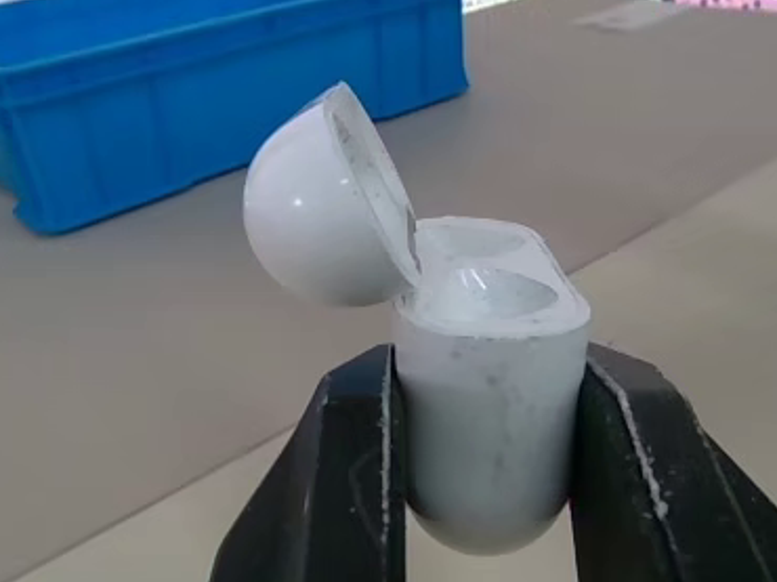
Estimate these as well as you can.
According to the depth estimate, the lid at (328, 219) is 3 in from the camera.
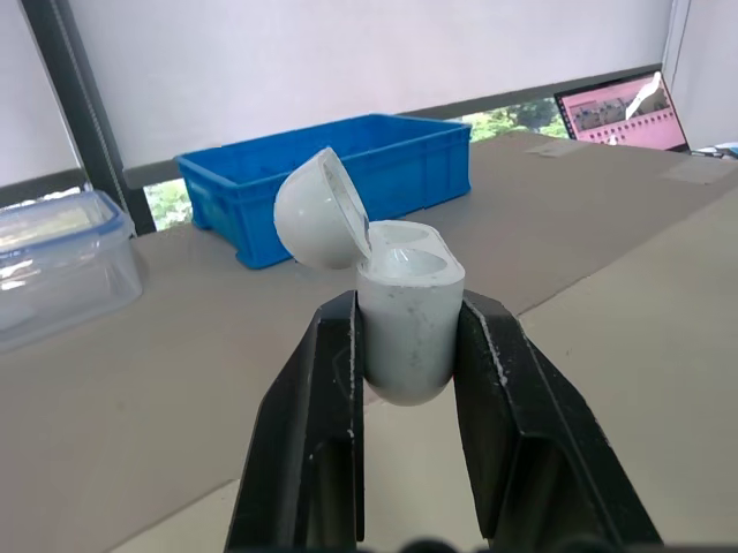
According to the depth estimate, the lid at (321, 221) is 3 in from the camera.
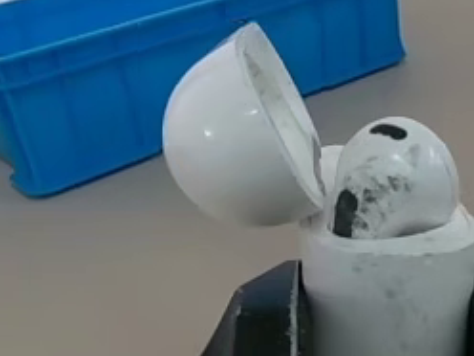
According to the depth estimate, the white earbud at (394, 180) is 3 in from the camera.
